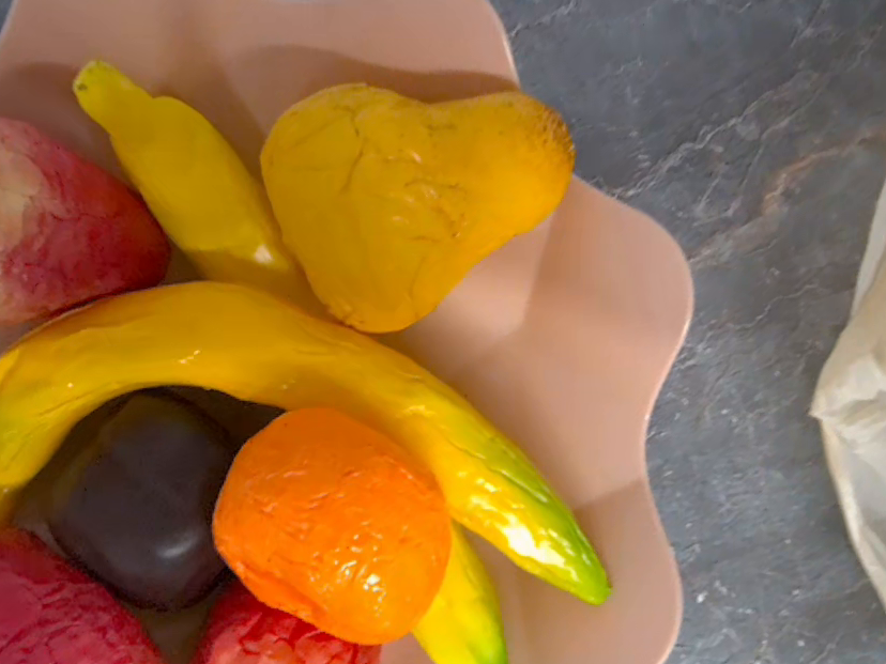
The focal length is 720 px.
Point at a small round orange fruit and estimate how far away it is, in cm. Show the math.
Position in the image: (333, 521)
Edge pixels: (230, 471), (442, 577)
Size in the image = sqrt((442 - 230)**2 + (577 - 471)**2) = 237 px
Real size ~ 5.7 cm
Distance = focal length * real size / size in the image = 720 * 5.7 / 237 = 17.3 cm
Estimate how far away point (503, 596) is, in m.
0.229
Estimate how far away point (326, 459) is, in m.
0.172
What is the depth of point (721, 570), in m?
0.277
